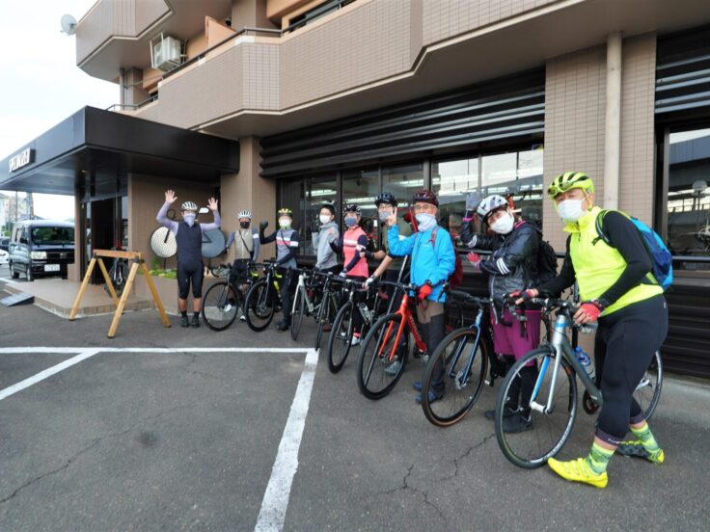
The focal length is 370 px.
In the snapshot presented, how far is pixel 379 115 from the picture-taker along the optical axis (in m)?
6.99

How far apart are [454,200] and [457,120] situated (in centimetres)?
128

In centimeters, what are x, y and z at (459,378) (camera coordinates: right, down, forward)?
(90, 97, 322)

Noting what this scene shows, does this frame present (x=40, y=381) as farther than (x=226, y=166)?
No

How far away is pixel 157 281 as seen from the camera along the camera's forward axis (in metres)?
7.98

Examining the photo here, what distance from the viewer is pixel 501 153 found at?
601 cm

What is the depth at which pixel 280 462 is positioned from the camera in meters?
2.59

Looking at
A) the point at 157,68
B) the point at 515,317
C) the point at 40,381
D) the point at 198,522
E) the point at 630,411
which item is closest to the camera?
the point at 198,522

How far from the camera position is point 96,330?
6098 mm

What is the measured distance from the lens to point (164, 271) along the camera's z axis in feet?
27.5

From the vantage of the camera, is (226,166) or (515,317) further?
(226,166)

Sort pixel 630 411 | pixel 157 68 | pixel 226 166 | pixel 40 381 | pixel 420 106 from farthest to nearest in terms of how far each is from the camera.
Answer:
pixel 157 68 > pixel 226 166 > pixel 420 106 > pixel 40 381 > pixel 630 411

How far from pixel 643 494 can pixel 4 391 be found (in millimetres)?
5467

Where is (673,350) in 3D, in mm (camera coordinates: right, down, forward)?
(3573, 947, 4197)

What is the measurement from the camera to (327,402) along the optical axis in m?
3.52

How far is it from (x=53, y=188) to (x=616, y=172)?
1485 centimetres

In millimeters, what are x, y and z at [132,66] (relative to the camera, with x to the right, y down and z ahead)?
(-7808, -6992, 13098)

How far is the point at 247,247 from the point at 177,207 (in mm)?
4024

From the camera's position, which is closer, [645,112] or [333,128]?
[645,112]

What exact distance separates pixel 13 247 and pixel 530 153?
16520mm

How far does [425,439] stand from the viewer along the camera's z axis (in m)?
2.90

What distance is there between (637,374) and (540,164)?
13.4ft

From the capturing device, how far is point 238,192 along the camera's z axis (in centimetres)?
882
